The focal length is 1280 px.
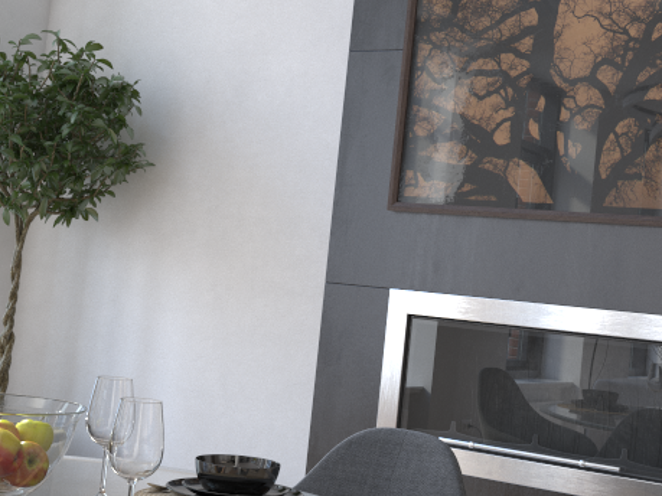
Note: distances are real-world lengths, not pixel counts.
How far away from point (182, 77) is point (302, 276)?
3.16 feet

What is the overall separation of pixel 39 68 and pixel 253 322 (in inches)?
49.0

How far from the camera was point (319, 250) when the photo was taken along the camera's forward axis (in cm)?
443

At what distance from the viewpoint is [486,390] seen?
3665mm

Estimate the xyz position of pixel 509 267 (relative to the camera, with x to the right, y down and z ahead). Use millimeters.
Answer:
(512, 56, 3642)

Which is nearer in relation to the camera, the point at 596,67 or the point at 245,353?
the point at 596,67

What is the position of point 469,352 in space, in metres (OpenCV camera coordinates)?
(0.40, 0.30, 3.71)

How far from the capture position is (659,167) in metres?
3.39

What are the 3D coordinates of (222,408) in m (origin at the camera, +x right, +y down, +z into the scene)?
(-0.38, 0.57, 4.61)

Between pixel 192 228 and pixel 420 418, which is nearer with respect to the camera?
pixel 420 418

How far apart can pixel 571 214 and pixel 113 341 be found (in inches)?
83.5

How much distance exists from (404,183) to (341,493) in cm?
126

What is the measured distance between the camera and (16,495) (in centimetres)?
203

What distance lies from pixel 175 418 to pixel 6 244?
109 cm

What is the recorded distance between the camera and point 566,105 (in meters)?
3.56

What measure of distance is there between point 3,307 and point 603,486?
9.05 ft

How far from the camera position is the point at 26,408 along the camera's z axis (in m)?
2.20

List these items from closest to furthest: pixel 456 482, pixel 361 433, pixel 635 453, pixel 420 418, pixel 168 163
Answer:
pixel 456 482 → pixel 361 433 → pixel 635 453 → pixel 420 418 → pixel 168 163

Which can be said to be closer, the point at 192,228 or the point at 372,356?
the point at 372,356

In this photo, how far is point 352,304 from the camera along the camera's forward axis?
12.9 ft

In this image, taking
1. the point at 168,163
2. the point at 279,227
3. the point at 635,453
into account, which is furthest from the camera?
the point at 168,163

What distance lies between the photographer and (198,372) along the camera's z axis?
4.69 meters

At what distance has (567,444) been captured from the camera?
3.51 meters
